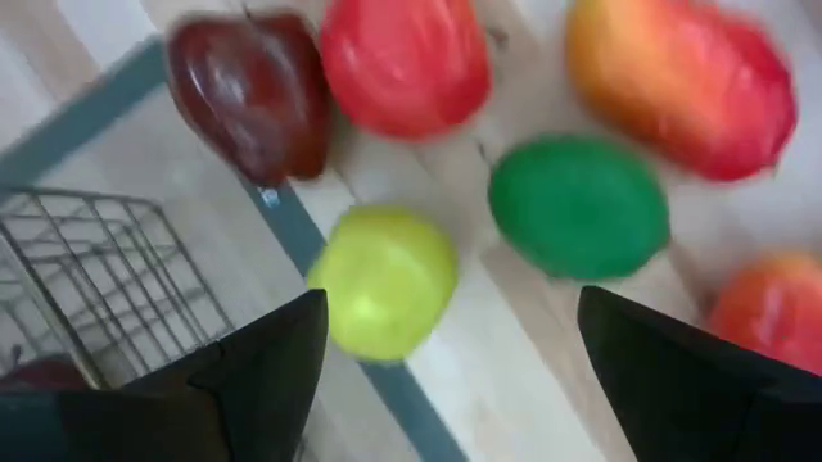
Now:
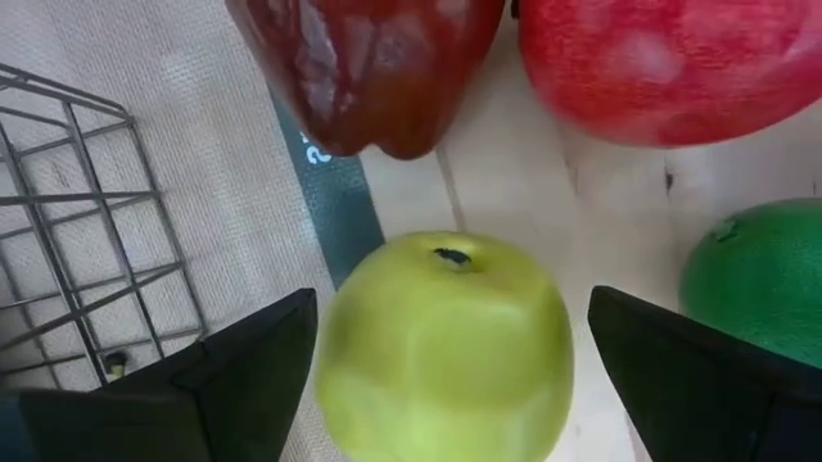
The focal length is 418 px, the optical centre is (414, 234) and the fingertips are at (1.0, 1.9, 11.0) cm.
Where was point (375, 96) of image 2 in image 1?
[277, 154]
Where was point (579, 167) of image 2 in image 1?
[425, 159]
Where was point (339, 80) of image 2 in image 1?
[258, 151]
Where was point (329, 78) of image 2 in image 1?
[252, 152]
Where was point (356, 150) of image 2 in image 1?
[280, 183]
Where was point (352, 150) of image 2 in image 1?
[277, 183]
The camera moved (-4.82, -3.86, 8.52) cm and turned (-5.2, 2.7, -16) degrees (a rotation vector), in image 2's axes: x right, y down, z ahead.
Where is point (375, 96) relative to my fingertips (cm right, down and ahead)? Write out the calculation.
Same point in image 1: (277, 154)
Lens distortion: small
Corrected for the turn = (277, 154) rotated by (5.2, -2.7, 16) degrees = (285, 73)
Disparity in x = 285 - 375 = -90 px
Pixels from centre = 285 - 414 = -129 px
Depth = (focal length * move right - pixels from centre * move ahead) / disparity = (418 * (-4.82) - (-129) * 8.52) / (-90) = (-2014.76 - (-1099.08)) / (-90) = -915.68 / (-90) = 10.2 cm
Right of the camera = (x - centre x) * depth / focal length = (375 - 414) * 10.2 / 418 = -1.0 cm
Down from the camera = (y - centre y) * depth / focal length = (96 - 234) * 10.2 / 418 = -3.4 cm
Offset = (right, down, depth) - fingertips = (-1.0, -3.4, 10.2) - (1.0, 1.9, 11.0) = (-2.0, -5.3, -0.8) cm
Between the fingers? no
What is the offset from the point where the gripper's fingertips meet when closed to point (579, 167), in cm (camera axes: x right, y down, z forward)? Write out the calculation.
Same point in image 1: (425, 159)
Lens distortion: small
Corrected for the turn = (425, 159) rotated by (5.2, -2.7, 16) degrees = (432, 123)
Disparity in x = 432 - 579 = -147 px
Pixels from centre = 432 - 414 = 18 px
Depth = (focal length * move right - pixels from centre * move ahead) / disparity = (418 * (-4.82) - 18 * 8.52) / (-147) = (-2014.76 - 153.36) / (-147) = -2168.12 / (-147) = 14.7 cm
Right of the camera = (x - centre x) * depth / focal length = (579 - 414) * 14.7 / 418 = 5.8 cm
Down from the camera = (y - centre y) * depth / focal length = (167 - 234) * 14.7 / 418 = -2.4 cm
Offset = (right, down, depth) - fingertips = (5.8, -2.4, 14.7) - (1.0, 1.9, 11.0) = (4.8, -4.3, 3.7) cm
Between the fingers? no
